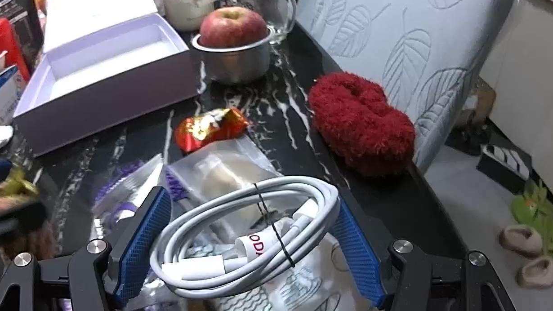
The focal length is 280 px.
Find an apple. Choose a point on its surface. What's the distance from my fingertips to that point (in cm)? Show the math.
Where the fingertips would meet: pixel (252, 191), depth ≈ 12.9 cm
Apple: pixel (227, 26), depth ≈ 27.9 cm
Forward = object depth − fingertip depth = 27.9 − 12.9 = 15.0 cm
Right of the fingertips ≈ -2.5 cm
Down from the fingertips ≈ -12.9 cm
Total distance = √(forward² + right² + down²) = √(15.0² + (-2.5)² + (-12.9)²) = 19.9 cm
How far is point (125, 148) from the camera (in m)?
0.26
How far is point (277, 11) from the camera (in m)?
0.38
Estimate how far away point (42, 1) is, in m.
0.55
